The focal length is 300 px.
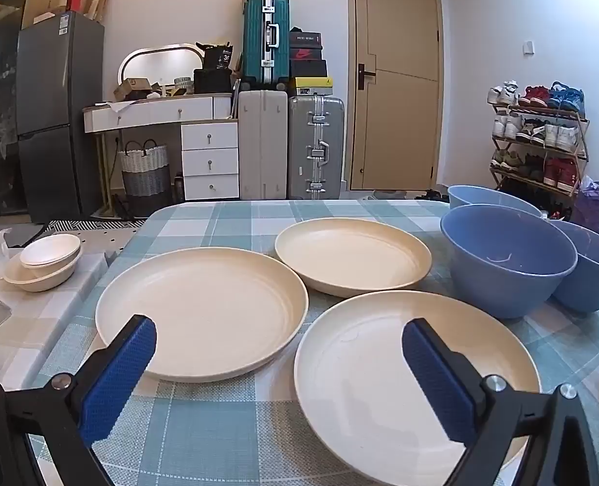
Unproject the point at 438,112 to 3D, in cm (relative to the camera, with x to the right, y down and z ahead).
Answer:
(153.7, -140.1, 279.2)

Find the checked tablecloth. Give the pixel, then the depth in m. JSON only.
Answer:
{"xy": [213, 452], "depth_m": 0.173}

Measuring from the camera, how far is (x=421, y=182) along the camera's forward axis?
3.110 m

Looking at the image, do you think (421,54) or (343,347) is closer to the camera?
(343,347)

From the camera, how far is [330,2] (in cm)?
214.4

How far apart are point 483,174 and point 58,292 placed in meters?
3.068

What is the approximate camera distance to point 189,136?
1939 mm

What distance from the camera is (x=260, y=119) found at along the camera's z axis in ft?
6.487

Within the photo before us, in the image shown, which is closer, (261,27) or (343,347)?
(343,347)

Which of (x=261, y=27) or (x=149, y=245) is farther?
(x=261, y=27)

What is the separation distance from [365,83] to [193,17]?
1711 mm

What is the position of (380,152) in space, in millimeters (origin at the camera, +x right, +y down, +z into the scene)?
(840, -918, 2885)

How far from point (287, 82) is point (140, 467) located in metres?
2.330

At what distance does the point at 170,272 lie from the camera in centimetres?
38.2

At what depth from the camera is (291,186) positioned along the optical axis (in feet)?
7.330

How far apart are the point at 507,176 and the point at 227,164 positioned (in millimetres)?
2137

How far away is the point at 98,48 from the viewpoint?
1.725 meters

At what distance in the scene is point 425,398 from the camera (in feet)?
0.703
